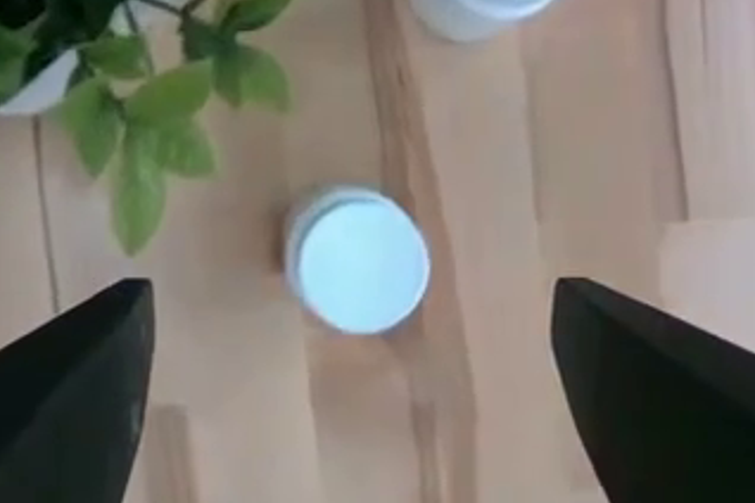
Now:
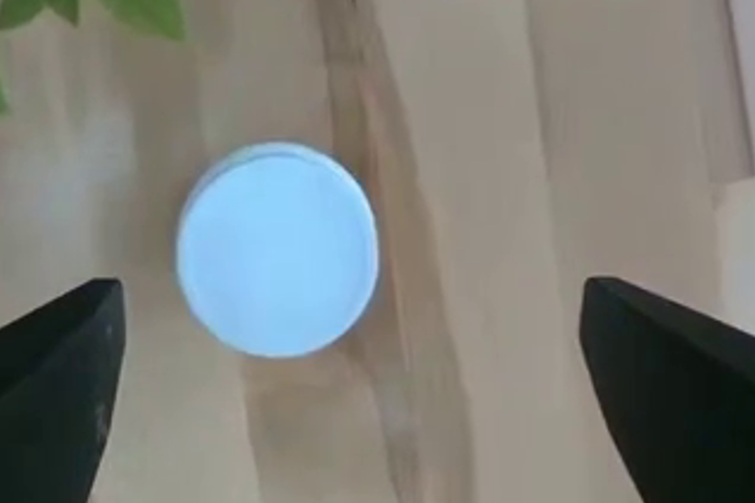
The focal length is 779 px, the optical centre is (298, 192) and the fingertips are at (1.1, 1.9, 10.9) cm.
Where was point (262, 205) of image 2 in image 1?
[358, 233]
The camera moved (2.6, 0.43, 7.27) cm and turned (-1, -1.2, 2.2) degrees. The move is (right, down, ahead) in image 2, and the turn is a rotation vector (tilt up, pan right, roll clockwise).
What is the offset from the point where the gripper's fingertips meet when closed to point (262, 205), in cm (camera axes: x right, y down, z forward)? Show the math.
Match in image 1: (358, 233)
Lens distortion: small
Corrected for the turn = (358, 233) rotated by (1, 1.2, -2.2) degrees = (376, 217)
Disparity in x = 376 − 262 = 114 px
Pixels from centre = 376 − 298 = 78 px
Depth = (focal length × move right − pixels from centre × move ahead) ÷ disparity = (779 × 2.6 − 78 × 7.27) ÷ 114 = (2025.4 − 567.06) ÷ 114 = 1458.34 ÷ 114 = 12.8 cm
Right of the camera = (x − centre x) × depth ÷ focal length = (262 − 298) × 12.8 ÷ 779 = -0.6 cm
Down from the camera = (y − centre y) × depth ÷ focal length = (205 − 192) × 12.8 ÷ 779 = 0.2 cm
From the fingertips = (right, down, depth) − fingertips = (-0.6, 0.2, 12.8) − (1.1, 1.9, 10.9) = (-1.7, -1.7, 1.9) cm
Would the fingertips close on that exact spot? no
